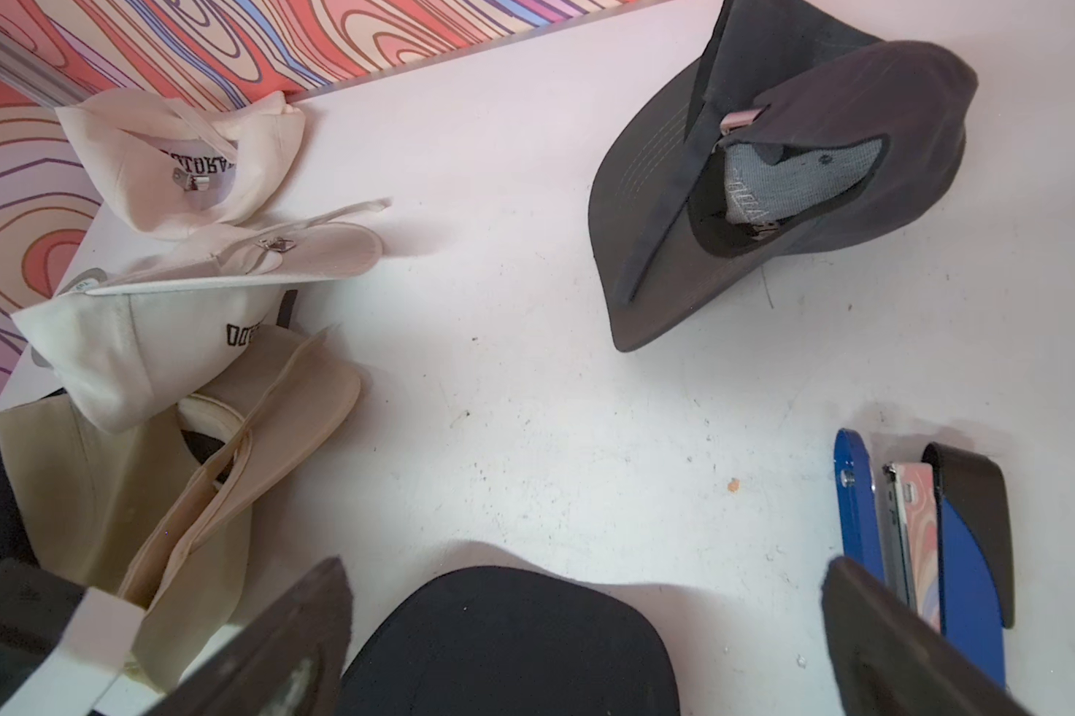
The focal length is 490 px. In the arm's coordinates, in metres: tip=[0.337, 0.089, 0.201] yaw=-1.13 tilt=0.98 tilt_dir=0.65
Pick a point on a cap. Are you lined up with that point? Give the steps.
Cap: at (135, 337)
Going straight down, the gripper lands at: (706, 585)
Offset right in the picture ≈ -0.325 m
Offset up in the picture ≈ 0.125 m
Picture right, in the arm's axes = (cos(yaw), sin(yaw)) = (cos(-1.13), sin(-1.13)) = (0.427, -0.904)
Picture up, in the arm's axes = (-sin(yaw), cos(yaw)) = (0.904, 0.427)
Move = offset right · picture right + offset up · picture up = -0.325 · (0.427, -0.904) + 0.125 · (0.904, 0.427) = (-0.026, 0.347) m
Target = tip + move = (0.337, 0.089) + (-0.026, 0.347) = (0.311, 0.436) m
Length of the move = √((-0.026)² + 0.347²) = 0.348 m
Lined up (within 0.02 m)? 0.348 ≥ 0.02, so no
